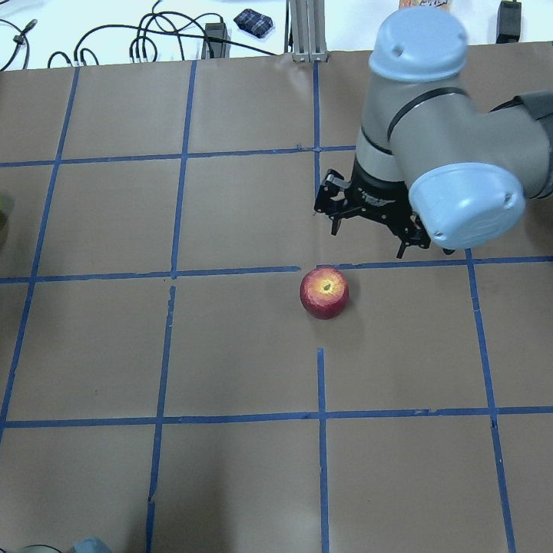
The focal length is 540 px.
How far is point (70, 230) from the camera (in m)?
0.940
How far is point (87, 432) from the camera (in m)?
0.795
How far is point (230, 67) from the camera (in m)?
1.080
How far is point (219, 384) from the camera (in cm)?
81.1
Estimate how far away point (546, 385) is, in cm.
78.2
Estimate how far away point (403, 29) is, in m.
0.434
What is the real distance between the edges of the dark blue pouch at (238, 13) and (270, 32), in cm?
8.8
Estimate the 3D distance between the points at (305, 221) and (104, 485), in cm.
50.8
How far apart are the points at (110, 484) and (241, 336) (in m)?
0.279
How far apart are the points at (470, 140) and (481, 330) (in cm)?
48.1
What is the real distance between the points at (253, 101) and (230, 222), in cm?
26.9
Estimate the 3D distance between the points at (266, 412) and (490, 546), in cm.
34.9
